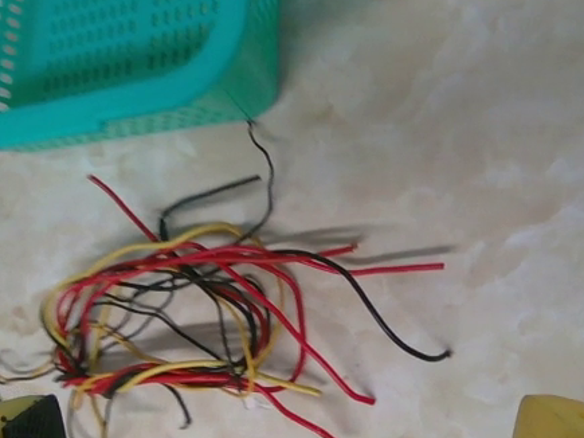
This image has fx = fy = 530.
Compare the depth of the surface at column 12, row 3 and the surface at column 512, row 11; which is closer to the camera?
surface at column 512, row 11

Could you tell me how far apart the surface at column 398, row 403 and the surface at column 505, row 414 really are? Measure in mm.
45

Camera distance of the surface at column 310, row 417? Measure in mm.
253

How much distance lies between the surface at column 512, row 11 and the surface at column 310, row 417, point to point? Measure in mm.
217

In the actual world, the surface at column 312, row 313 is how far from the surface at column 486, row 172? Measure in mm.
107

